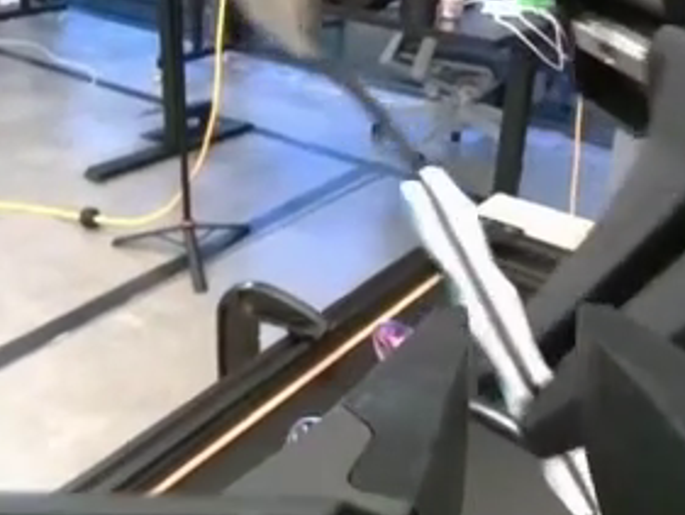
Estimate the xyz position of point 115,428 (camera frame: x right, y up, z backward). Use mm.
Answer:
(-460, -348, -1731)

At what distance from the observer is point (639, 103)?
200 millimetres

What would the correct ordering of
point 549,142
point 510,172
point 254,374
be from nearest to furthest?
point 254,374, point 510,172, point 549,142

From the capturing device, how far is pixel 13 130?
10.410ft

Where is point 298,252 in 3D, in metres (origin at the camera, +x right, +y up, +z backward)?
(-0.127, 0.019, -2.483)

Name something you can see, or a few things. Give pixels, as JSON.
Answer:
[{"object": "silver spoon", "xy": [483, 318]}]

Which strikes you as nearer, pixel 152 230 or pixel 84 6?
pixel 152 230

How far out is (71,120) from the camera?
10.860 ft

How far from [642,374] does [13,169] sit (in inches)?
118.88

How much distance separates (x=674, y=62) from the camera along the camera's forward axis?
0.15m

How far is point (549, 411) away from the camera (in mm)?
133

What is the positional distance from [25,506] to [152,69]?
414.2 centimetres

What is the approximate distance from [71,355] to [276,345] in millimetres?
1563

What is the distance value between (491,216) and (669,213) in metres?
0.57

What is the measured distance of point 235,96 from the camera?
148.20 inches

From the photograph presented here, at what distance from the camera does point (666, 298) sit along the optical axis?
0.13m

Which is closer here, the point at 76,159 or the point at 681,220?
the point at 681,220

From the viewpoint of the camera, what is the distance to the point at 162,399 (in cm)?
181.3
